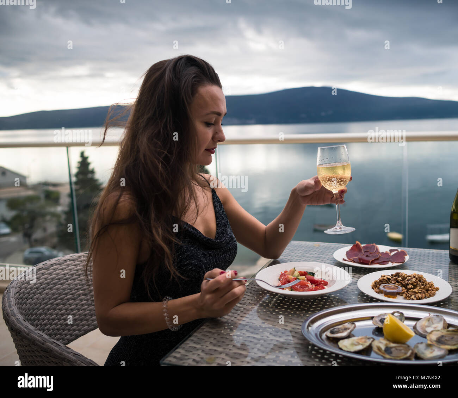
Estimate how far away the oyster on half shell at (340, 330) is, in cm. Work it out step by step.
Edge pixels: (326, 336), (355, 325)
True span ≈ 7.0 cm
Span in pixels = √((355 - 326)² + (336 - 325)²) = 31 px
Focal length ≈ 360 px
Distance = focal length · true span / span in pixels = 360 · 7.0 / 31 = 81.3 cm
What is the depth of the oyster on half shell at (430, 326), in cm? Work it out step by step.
Edge pixels: (414, 331), (445, 319)
True span ≈ 7.3 cm
Span in pixels = √((445 - 414)² + (331 - 319)²) = 33 px
Distance = focal length · true span / span in pixels = 360 · 7.3 / 33 = 79.6 cm
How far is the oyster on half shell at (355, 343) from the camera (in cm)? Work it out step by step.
Edge pixels: (338, 345), (373, 339)
True span ≈ 7.7 cm
Span in pixels = √((373 - 338)² + (345 - 339)²) = 36 px
Distance = focal length · true span / span in pixels = 360 · 7.7 / 36 = 77.0 cm
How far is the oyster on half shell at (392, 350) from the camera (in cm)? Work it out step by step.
Edge pixels: (371, 345), (413, 355)
True span ≈ 8.6 cm
Span in pixels = √((413 - 371)² + (355 - 345)²) = 43 px
Distance = focal length · true span / span in pixels = 360 · 8.6 / 43 = 72.0 cm
